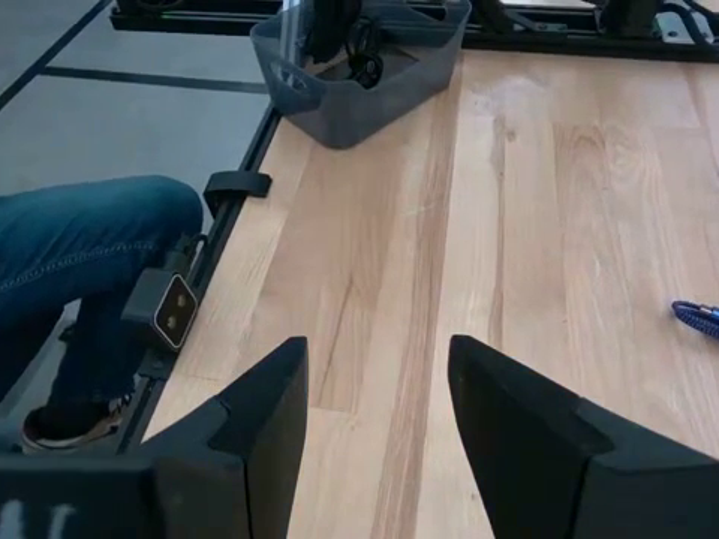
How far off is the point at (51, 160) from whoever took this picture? 1740mm
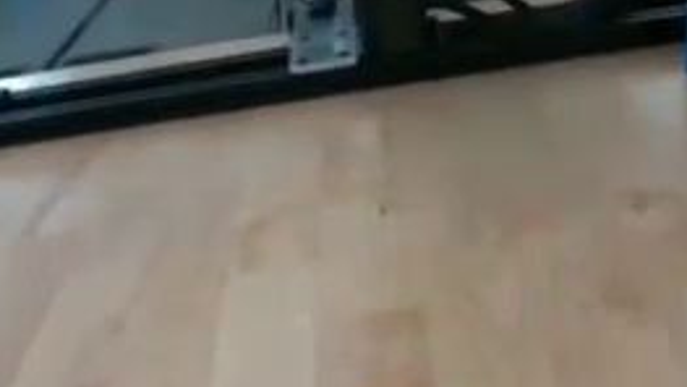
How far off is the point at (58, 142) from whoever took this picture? 646mm
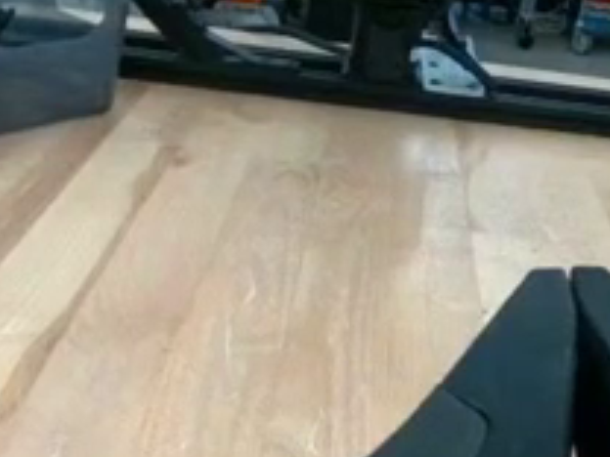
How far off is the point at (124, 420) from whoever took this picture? 380mm
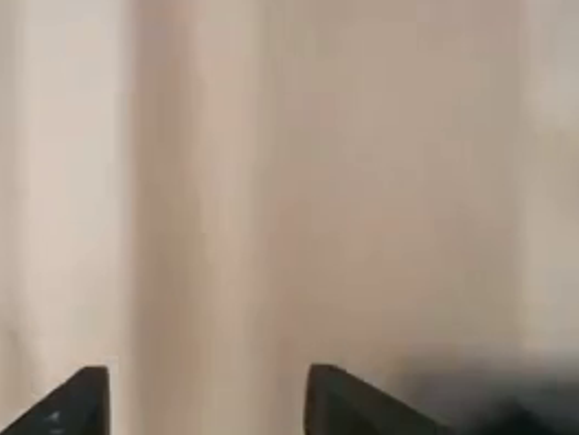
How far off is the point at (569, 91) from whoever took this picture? 289mm
